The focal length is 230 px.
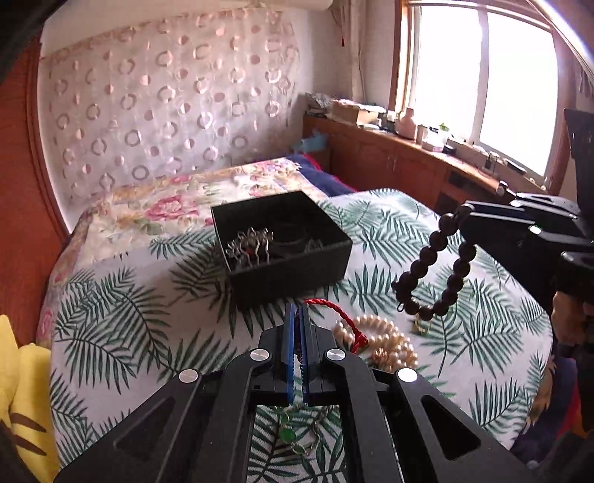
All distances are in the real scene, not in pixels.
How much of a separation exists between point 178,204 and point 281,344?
1076 mm

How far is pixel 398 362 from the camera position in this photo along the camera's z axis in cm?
17.3

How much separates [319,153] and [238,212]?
173.0 centimetres

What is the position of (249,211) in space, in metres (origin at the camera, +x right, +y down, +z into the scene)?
(-0.062, -0.054, 0.293)

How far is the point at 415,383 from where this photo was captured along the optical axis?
5.9 centimetres

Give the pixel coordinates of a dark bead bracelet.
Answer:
(433, 268)

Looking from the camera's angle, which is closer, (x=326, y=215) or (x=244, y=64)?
(x=326, y=215)

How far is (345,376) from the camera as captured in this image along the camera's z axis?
0.066 meters

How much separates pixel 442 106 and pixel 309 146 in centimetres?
118.6

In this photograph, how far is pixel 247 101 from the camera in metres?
1.642

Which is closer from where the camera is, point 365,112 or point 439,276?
point 439,276

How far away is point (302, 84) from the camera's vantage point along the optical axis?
1.750 m

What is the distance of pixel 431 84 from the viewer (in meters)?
1.224

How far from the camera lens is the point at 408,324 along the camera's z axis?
216 millimetres

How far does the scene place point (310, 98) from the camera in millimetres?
1825

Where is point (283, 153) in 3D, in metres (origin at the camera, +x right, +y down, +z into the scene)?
(-0.131, -0.982, 2.109)

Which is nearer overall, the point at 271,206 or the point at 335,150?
the point at 271,206

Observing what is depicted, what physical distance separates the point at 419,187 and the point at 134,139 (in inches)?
84.74
